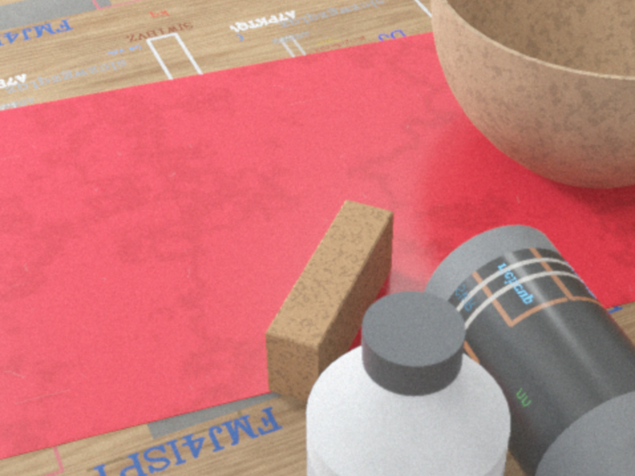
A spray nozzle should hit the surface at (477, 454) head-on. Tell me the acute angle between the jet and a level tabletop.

Roughly 36 deg.

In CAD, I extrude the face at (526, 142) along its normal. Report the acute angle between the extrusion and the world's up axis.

Roughly 67 deg.

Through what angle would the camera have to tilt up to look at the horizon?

Roughly 42 deg.

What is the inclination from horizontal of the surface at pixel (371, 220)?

Roughly 0 deg.

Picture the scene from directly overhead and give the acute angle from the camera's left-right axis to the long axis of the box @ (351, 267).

Roughly 68 deg.

